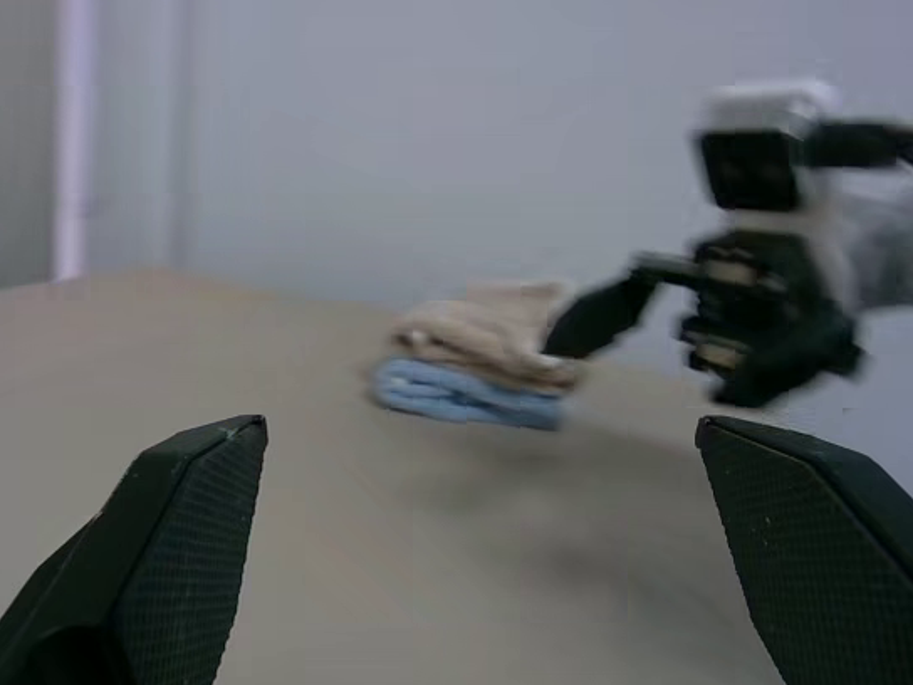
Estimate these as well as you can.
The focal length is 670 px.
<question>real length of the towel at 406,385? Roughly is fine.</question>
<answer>About 14 cm.</answer>
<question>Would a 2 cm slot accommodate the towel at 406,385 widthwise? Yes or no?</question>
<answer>No</answer>
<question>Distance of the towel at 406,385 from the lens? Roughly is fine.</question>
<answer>That's 49 cm.</answer>
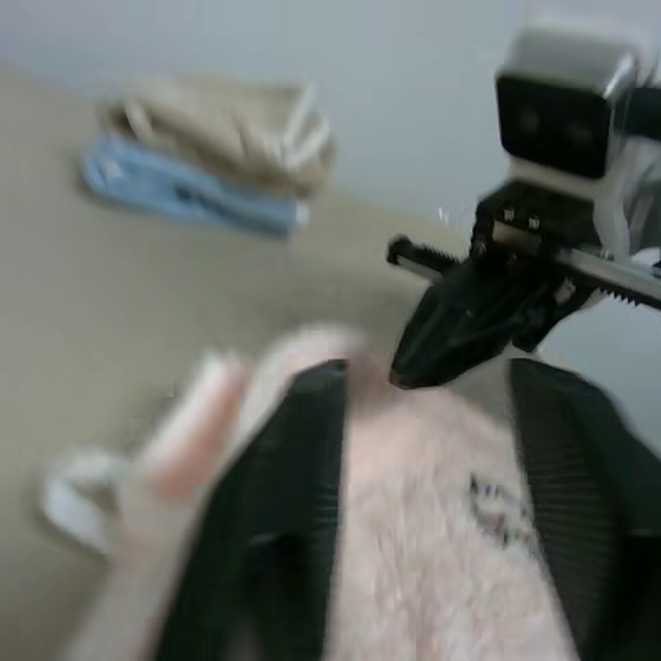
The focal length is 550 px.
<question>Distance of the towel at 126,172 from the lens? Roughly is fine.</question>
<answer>That's 34 cm.</answer>
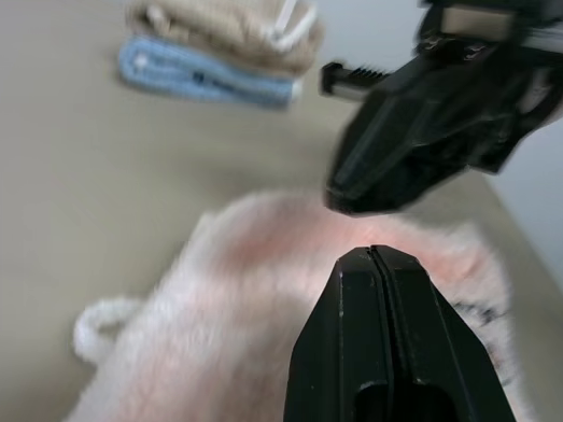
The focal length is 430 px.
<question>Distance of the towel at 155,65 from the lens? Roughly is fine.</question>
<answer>That's 33 cm.</answer>
